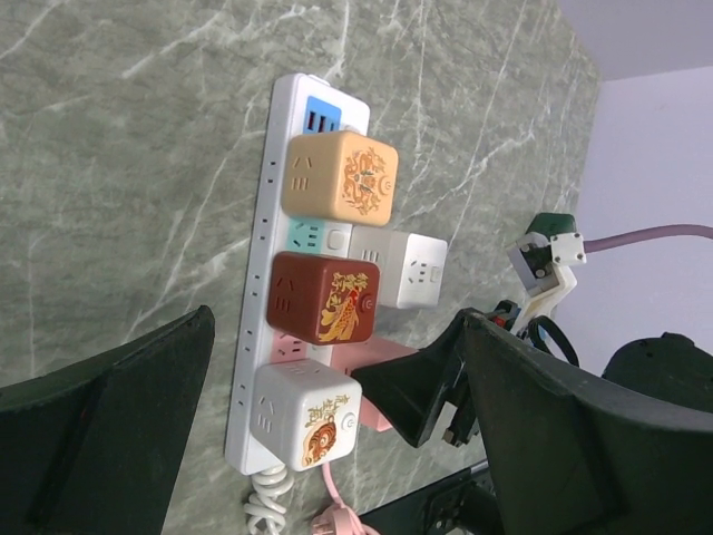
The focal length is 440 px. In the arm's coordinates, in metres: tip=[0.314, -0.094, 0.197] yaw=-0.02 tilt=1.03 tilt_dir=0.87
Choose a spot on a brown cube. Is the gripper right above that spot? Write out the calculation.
Brown cube: pixel (323, 295)
Going straight down, the gripper lands at: (137, 266)
Offset right in the image ≈ 0.079 m
Offset up in the image ≈ -0.017 m
Image right, in the arm's axes = (cos(yaw), sin(yaw)) = (cos(-0.02), sin(-0.02)) = (1.000, -0.020)
Image up, in the arm's axes = (-sin(yaw), cos(yaw)) = (0.020, 1.000)
Move = offset right × image right + offset up × image up = 0.079 × (1.000, -0.020) + (-0.017) × (0.020, 1.000) = (0.079, -0.019) m
New position = tip + move = (0.314, -0.094) + (0.079, -0.019) = (0.393, -0.113) m
Length of the move = √(0.079² + (-0.019)²) = 0.081 m
Lined up (within 0.02 m)? 0.081 ≥ 0.02, so no
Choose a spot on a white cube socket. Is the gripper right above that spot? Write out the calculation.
White cube socket: pixel (409, 259)
Going straight down, the gripper lands at: (137, 266)
Offset right in the image ≈ 0.166 m
Offset up in the image ≈ -0.002 m
Image right, in the arm's axes = (cos(yaw), sin(yaw)) = (cos(-0.02), sin(-0.02)) = (1.000, -0.020)
Image up, in the arm's axes = (-sin(yaw), cos(yaw)) = (0.020, 1.000)
Move = offset right × image right + offset up × image up = 0.166 × (1.000, -0.020) + (-0.002) × (0.020, 1.000) = (0.166, -0.005) m
New position = tip + move = (0.314, -0.094) + (0.166, -0.005) = (0.480, -0.099) m
Length of the move = √(0.166² + (-0.005)²) = 0.166 m
Lined up (within 0.02 m)? 0.166 ≥ 0.02, so no
